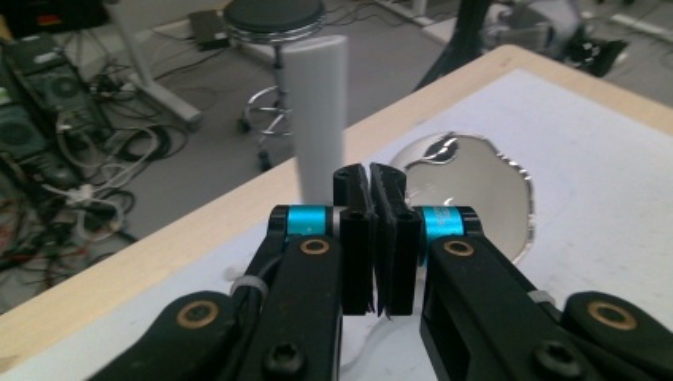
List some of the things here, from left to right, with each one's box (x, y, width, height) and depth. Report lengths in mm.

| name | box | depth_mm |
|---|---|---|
| black computer tower | [0, 51, 49, 111] | 1091 |
| black computer tower | [5, 33, 108, 108] | 1228 |
| black power adapter | [189, 10, 41, 41] | 2035 |
| white cylinder | [284, 35, 64, 170] | 105 |
| silver reflective disc | [390, 132, 145, 130] | 311 |

